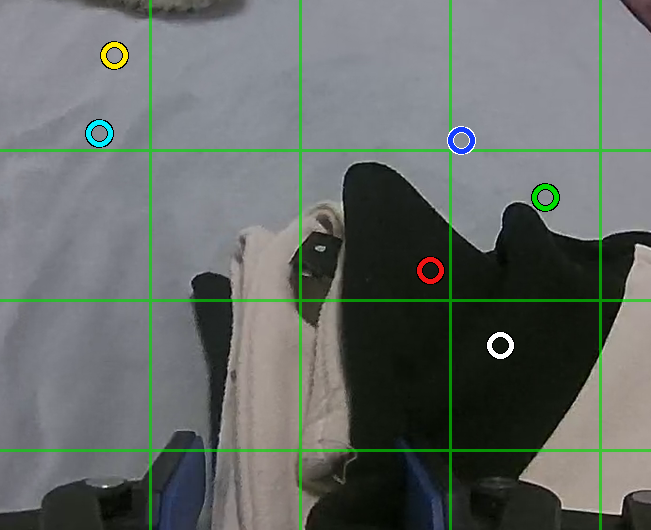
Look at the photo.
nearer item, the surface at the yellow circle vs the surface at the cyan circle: the surface at the cyan circle
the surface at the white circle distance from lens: 17.6 centimetres
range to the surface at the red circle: 18.6 centimetres
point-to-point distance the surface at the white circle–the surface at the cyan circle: 18.5 centimetres
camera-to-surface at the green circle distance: 35.4 centimetres
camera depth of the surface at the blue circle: 36.7 centimetres
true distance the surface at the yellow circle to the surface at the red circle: 21.7 centimetres
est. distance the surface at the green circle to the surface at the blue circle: 5.4 centimetres
